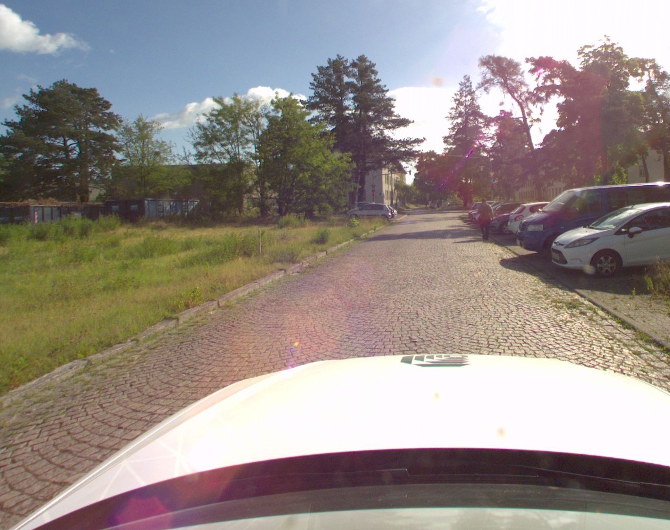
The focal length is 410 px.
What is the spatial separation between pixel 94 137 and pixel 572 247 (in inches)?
2686

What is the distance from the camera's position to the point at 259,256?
1172cm

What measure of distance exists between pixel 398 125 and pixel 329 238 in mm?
41196

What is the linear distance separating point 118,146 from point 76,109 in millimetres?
7496

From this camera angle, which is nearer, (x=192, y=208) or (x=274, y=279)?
(x=274, y=279)

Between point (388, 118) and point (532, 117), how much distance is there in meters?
18.7

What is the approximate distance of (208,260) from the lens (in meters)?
10.8

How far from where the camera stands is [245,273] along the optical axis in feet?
32.1

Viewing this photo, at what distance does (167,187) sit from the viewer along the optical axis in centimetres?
6499

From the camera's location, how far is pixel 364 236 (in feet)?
67.5

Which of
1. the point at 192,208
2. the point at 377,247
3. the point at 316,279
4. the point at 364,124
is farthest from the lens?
the point at 364,124

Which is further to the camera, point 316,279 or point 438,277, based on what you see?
point 316,279

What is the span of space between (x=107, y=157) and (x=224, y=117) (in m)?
46.4

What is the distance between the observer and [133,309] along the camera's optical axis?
6606 millimetres

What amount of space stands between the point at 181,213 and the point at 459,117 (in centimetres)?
5670

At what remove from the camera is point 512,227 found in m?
15.5

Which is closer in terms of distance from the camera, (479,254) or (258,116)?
(479,254)

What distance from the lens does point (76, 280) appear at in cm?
997

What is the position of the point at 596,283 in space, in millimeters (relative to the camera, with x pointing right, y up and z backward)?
(4959, -423, -7127)

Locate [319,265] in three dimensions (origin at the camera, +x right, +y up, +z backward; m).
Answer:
(-0.32, 0.00, -11.75)

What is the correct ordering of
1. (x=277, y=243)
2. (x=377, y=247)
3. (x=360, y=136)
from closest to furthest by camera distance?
(x=277, y=243) < (x=377, y=247) < (x=360, y=136)

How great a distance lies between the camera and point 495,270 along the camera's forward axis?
8981 millimetres

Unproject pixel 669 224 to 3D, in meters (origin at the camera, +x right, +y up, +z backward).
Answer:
(7.08, 0.74, -7.45)
